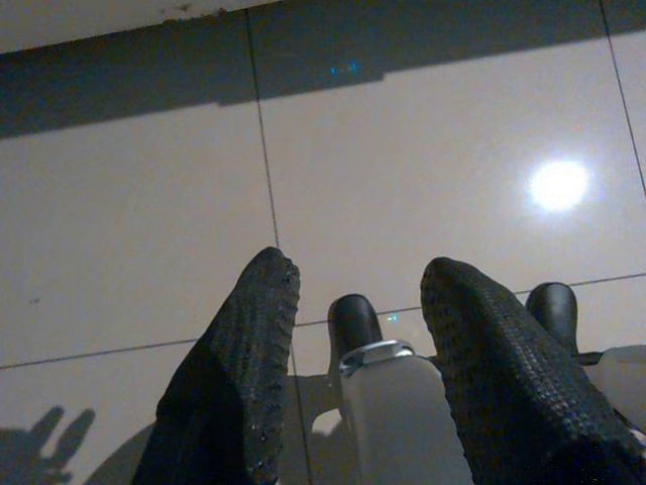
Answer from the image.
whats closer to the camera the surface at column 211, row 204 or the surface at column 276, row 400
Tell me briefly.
Should be the surface at column 276, row 400.

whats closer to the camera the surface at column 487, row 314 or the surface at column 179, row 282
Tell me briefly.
Should be the surface at column 487, row 314.

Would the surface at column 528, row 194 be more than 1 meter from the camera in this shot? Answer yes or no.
no

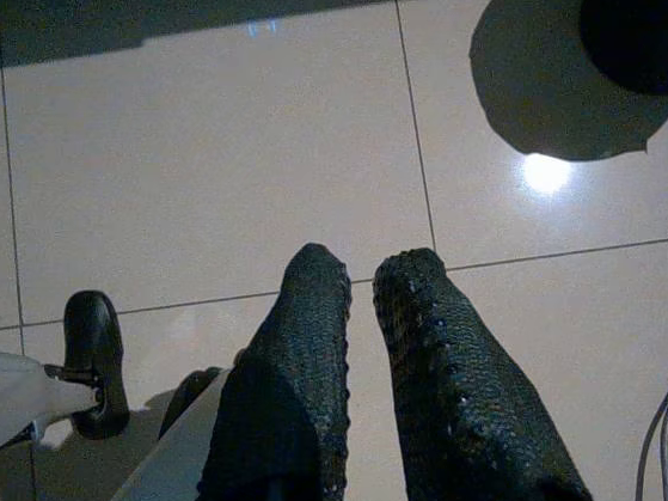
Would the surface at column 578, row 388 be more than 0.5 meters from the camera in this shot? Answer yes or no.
yes

